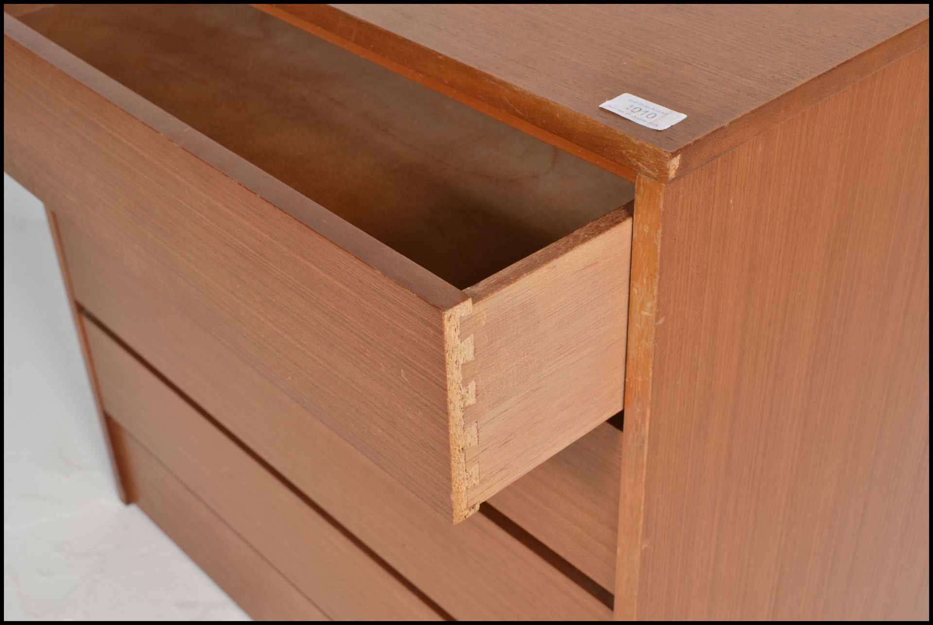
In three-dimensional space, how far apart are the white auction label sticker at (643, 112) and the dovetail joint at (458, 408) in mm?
My estimate is 254 mm.
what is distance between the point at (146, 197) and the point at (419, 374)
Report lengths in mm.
Around 368 mm, point to point.
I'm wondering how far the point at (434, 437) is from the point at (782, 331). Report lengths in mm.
Best guess: 362 mm.
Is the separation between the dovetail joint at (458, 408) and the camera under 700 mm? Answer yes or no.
No.
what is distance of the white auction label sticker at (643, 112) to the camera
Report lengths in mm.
Somewhere near 1136 mm.
